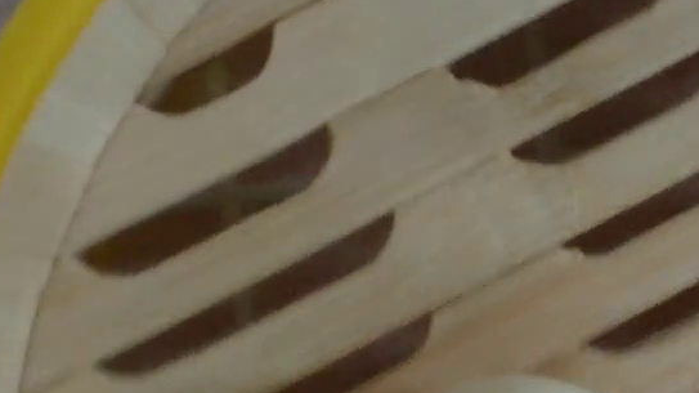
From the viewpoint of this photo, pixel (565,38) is 14.6 cm away.
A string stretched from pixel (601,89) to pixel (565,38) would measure 0.8 cm.
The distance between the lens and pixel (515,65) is 14.6 cm.
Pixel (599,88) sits 14.5 cm from the camera.
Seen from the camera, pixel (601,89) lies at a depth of 14.5 cm.
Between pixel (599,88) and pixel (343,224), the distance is 3.6 cm.
